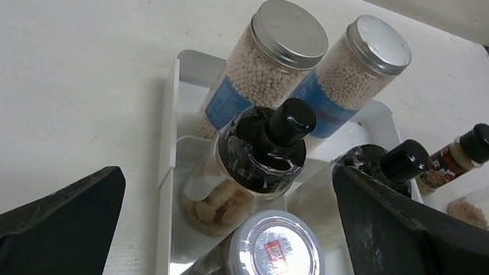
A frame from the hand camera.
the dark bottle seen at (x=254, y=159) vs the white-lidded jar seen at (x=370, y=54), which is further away white-lidded jar
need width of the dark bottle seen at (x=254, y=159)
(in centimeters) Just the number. 5.9
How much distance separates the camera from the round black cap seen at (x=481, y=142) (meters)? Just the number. 0.395
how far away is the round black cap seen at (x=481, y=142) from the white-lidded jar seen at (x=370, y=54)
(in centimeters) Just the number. 18.9
